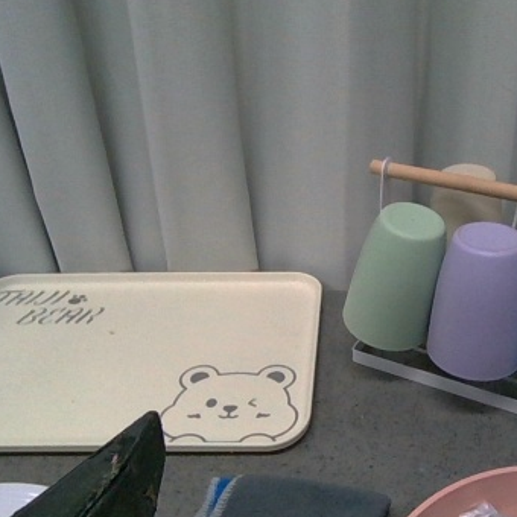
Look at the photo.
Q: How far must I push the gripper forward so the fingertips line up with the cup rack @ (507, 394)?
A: roughly 32.2 cm
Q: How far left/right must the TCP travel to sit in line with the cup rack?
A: right by 12.2 cm
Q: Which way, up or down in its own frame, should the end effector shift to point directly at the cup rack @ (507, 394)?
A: down
